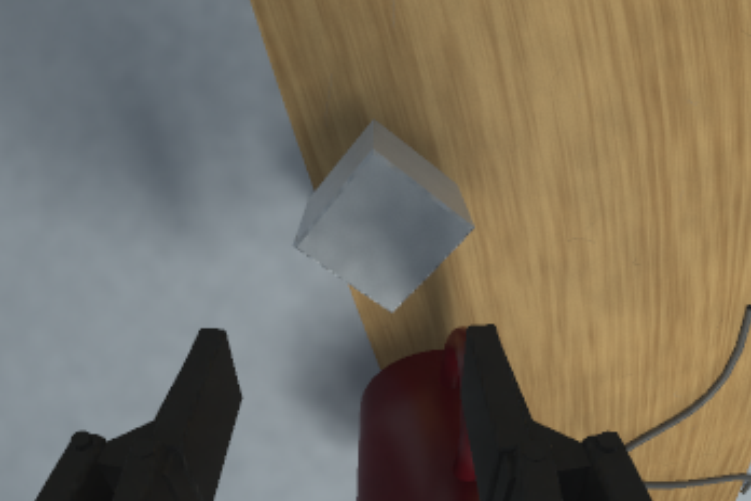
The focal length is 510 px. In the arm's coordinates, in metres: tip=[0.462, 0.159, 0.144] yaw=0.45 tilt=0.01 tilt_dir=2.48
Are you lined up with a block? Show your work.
Block: pixel (383, 219)
Where the gripper would land: (356, 252)
Offset right in the image: about 0.010 m
Offset up in the image: about 0.031 m
Image right, in the arm's axes = (cos(yaw), sin(yaw)) = (cos(0.45), sin(0.45)) = (0.900, 0.435)
Image up, in the arm's axes = (-sin(yaw), cos(yaw)) = (-0.435, 0.900)
Move = offset right * image right + offset up * image up = 0.010 * (0.900, 0.435) + 0.031 * (-0.435, 0.900) = (-0.004, 0.032) m
Goal = tip + move = (0.462, 0.159) + (-0.004, 0.032) = (0.458, 0.191) m
Distance to move = sqrt((-0.004)^2 + 0.032^2) = 0.032 m
Lined up (within 0.02 m)? 0.032 >= 0.02, so no
